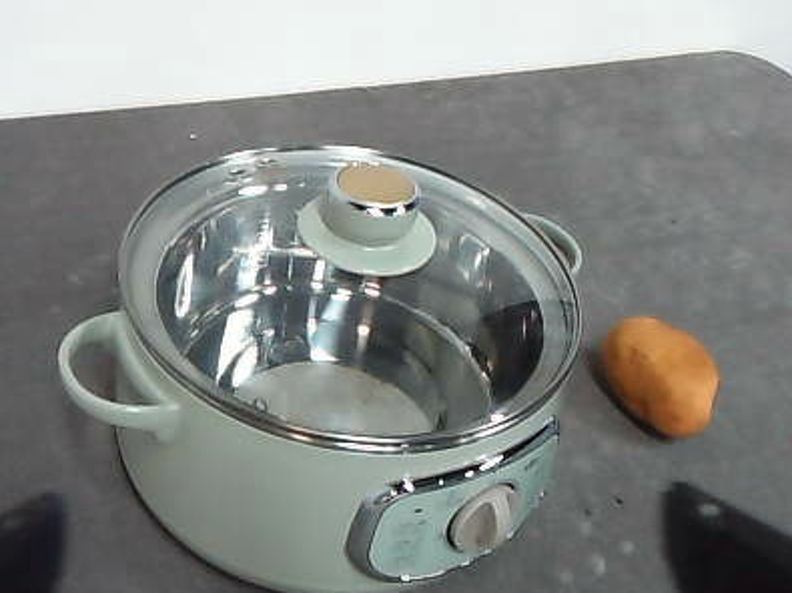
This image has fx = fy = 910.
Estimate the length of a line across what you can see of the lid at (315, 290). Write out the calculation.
True span ≈ 23.4 cm
Endpoints: (120, 251), (576, 343)
Span in pixels = sqrt((576 - 120)^2 + (343 - 251)^2) = 465 px
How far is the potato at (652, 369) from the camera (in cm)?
61.1
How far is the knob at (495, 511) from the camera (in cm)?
42.7
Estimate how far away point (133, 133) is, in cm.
78.3
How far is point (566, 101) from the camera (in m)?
0.961
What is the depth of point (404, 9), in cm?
89.9
